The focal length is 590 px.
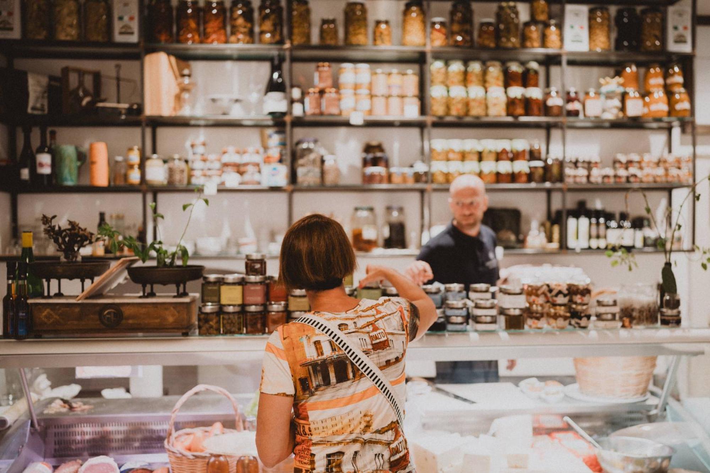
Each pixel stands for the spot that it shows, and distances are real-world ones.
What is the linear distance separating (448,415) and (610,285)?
3.09 metres

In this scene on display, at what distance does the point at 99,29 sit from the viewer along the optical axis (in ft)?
13.1

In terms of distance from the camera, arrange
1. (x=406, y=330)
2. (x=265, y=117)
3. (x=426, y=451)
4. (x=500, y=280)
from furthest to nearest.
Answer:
(x=265, y=117), (x=500, y=280), (x=426, y=451), (x=406, y=330)

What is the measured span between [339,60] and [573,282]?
2902 millimetres

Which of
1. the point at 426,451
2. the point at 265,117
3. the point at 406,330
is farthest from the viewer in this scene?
the point at 265,117

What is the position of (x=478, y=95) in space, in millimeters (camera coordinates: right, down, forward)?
(875, -1002, 4188)

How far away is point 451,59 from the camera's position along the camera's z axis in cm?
436

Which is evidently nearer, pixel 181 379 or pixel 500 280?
pixel 181 379

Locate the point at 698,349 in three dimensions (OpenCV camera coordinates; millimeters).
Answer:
(1107, 364, 1903)

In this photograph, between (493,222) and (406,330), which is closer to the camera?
(406,330)

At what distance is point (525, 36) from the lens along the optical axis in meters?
4.30

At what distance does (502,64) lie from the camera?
14.6ft

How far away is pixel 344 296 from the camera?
1.37 metres

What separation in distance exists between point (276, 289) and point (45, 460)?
95cm

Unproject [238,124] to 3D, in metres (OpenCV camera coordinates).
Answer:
(-0.84, -0.82, 4.28)

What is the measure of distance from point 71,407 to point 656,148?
175 inches

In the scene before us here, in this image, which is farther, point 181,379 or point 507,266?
point 507,266

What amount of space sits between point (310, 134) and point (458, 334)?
2819 millimetres

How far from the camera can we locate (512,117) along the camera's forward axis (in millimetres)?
4223

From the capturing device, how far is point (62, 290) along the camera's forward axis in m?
2.06

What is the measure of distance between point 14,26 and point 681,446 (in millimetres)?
4437

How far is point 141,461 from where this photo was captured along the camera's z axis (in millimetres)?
1954

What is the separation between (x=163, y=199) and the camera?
4297mm
